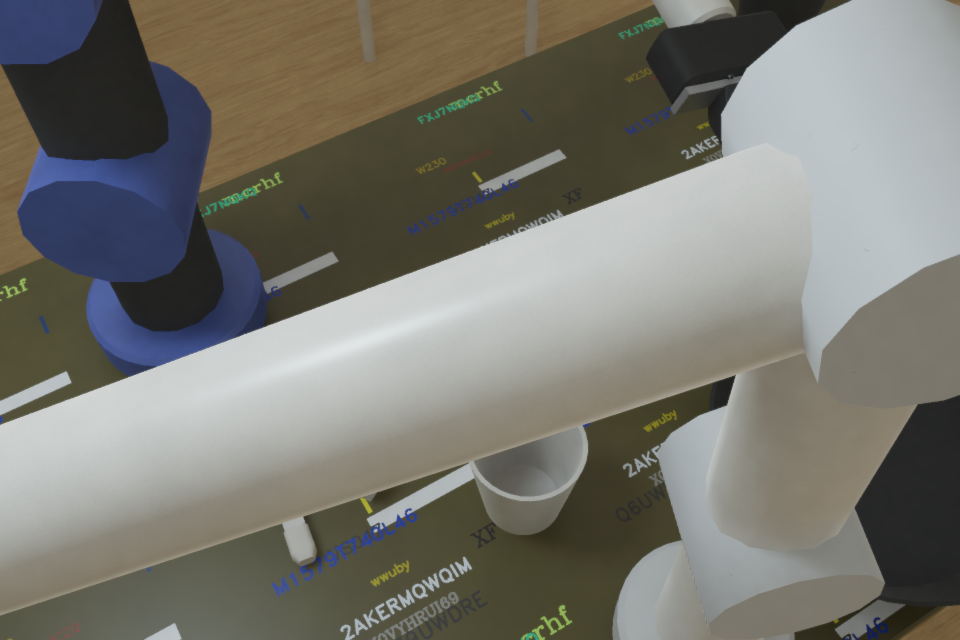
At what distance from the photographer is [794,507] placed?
40.2 cm

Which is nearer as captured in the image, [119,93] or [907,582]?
[119,93]

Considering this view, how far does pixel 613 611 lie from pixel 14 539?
42.8 cm

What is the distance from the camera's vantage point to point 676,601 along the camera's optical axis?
0.558 metres

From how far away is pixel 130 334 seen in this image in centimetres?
73.8

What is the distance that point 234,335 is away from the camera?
741 mm

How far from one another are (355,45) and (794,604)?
2133 mm

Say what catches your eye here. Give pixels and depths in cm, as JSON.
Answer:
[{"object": "plug", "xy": [300, 541], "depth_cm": 66.7}]

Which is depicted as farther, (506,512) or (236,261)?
(236,261)

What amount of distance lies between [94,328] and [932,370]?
617 mm

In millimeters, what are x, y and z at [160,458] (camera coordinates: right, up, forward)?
(-98, -43, 308)

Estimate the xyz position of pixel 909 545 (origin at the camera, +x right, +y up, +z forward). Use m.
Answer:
(0.290, -0.152, 0.676)

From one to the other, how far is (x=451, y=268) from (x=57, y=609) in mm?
488

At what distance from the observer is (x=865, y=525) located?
684 millimetres

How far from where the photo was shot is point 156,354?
728 mm

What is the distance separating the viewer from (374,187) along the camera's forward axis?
0.866m

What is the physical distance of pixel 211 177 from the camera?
2.151m

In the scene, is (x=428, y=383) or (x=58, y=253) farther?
(x=58, y=253)
